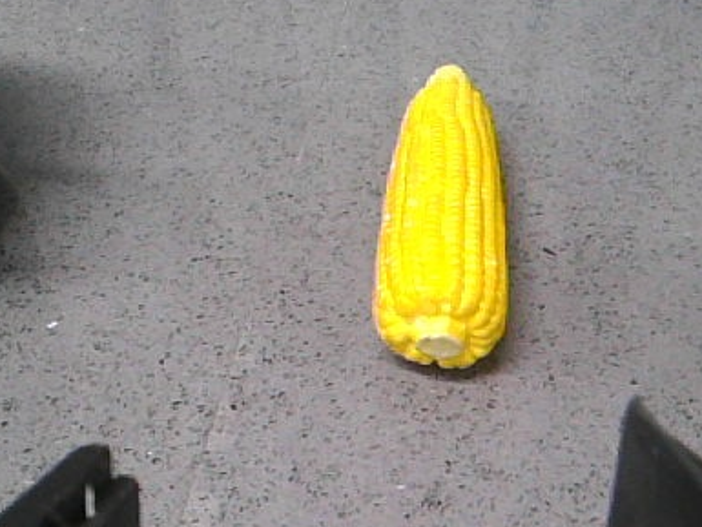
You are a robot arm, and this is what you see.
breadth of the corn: 49mm
